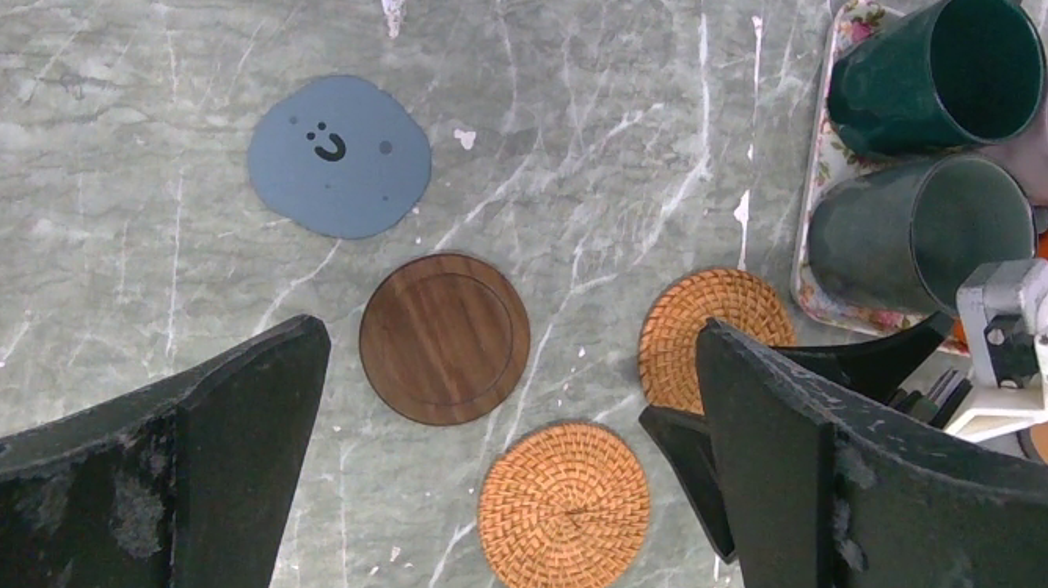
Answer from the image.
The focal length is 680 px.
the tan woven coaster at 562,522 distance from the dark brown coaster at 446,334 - 12cm.
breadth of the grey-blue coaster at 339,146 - 8cm.
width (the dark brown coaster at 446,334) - 9cm.
